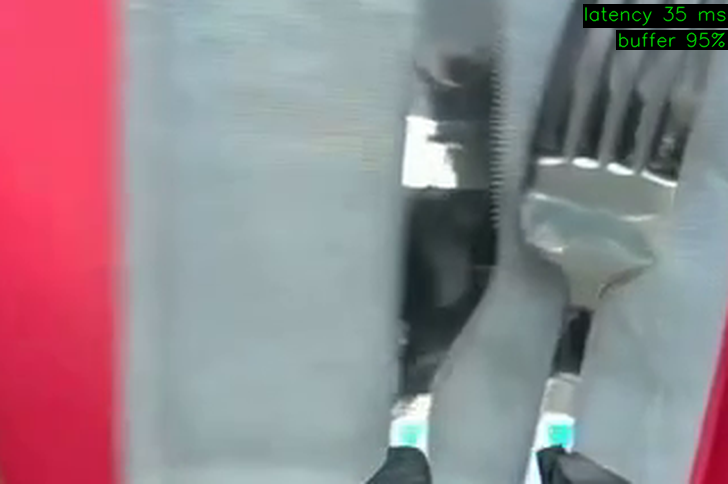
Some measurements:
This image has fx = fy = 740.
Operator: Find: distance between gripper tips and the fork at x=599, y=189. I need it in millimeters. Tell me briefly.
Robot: Distance from the fingertips to the fork at x=599, y=189: 63 millimeters.
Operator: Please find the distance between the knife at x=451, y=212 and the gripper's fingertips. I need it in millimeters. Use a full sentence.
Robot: The distance from the fingertips to the knife at x=451, y=212 is 57 millimeters.
